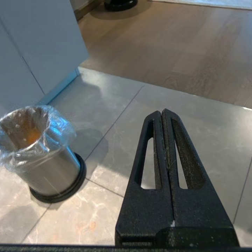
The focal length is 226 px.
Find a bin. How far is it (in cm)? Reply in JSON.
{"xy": [36, 154], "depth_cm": 62.1}
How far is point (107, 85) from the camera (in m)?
1.202
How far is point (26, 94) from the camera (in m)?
0.973
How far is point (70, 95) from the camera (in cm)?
118.6
